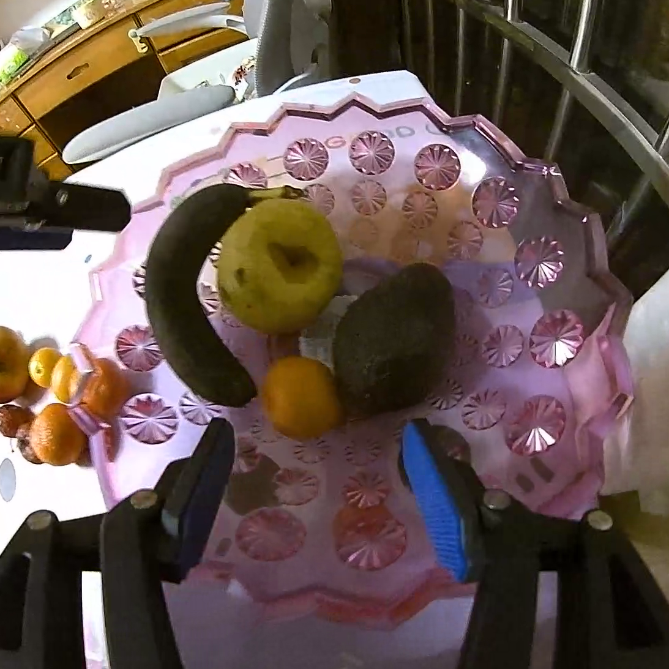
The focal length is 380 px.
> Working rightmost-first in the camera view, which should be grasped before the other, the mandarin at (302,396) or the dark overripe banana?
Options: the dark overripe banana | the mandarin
the mandarin
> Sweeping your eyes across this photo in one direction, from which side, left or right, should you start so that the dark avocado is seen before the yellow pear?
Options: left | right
right
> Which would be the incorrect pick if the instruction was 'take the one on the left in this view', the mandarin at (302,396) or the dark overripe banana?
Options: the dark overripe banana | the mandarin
the mandarin
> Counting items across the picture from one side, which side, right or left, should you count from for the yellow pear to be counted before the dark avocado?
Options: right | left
left
